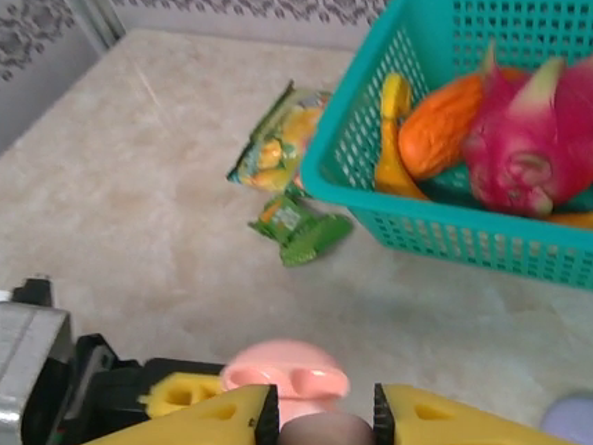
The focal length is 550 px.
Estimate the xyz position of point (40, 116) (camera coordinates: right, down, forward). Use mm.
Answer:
(-352, -146, 760)

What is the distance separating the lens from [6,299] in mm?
189

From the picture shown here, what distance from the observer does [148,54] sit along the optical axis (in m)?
0.730

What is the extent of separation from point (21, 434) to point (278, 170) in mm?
372

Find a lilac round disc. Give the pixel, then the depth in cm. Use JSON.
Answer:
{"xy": [585, 429], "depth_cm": 30.7}

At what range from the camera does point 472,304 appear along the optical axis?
0.394m

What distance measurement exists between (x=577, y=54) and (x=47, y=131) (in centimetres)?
59.2

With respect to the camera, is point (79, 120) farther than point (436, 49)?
Yes

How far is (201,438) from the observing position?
73 mm

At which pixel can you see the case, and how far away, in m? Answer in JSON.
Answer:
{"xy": [284, 372], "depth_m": 0.205}

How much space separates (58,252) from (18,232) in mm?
67

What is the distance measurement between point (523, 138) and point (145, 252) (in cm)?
34.0

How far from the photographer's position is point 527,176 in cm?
35.5

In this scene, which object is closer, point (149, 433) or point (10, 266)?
point (149, 433)

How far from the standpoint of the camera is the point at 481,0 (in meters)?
0.460

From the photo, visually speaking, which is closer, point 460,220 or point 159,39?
point 460,220

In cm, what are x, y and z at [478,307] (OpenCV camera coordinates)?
(13.3, 6.2, 39.1)

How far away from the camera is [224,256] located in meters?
0.483

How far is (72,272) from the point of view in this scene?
0.517m
